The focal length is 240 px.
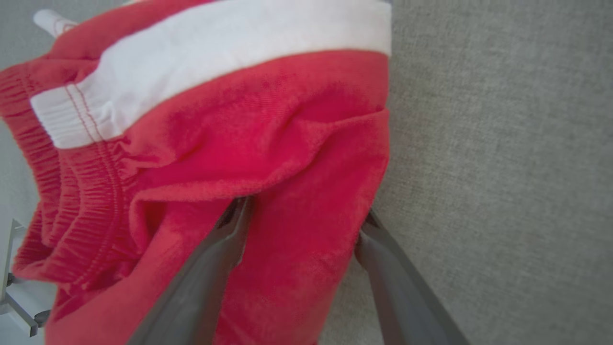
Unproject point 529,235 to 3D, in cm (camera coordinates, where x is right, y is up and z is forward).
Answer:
(7.5, -2.2, 7.5)

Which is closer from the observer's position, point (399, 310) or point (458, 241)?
point (399, 310)

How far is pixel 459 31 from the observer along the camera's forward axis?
80 millimetres

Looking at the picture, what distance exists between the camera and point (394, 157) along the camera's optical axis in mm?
88

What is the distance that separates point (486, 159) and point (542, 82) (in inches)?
1.17

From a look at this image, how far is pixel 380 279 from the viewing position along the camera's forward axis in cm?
7.0

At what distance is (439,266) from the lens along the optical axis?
86 mm

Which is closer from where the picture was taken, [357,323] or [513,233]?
[513,233]

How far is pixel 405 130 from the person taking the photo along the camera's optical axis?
8.6 centimetres

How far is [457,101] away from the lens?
81 mm

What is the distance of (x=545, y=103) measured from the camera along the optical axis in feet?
0.238

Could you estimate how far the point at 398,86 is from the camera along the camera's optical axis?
0.087 m

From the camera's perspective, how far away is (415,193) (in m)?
0.086

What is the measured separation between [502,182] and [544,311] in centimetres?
4.7

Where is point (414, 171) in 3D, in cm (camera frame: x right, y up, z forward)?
(4.0, 0.0, 8.6)

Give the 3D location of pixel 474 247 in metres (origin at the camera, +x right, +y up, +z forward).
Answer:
(0.060, -0.027, 0.081)

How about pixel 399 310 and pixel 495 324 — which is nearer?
pixel 399 310

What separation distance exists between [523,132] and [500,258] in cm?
4.3

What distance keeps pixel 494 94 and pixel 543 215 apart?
0.141 ft

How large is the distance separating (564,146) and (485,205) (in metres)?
0.030

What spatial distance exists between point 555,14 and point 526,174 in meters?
0.053
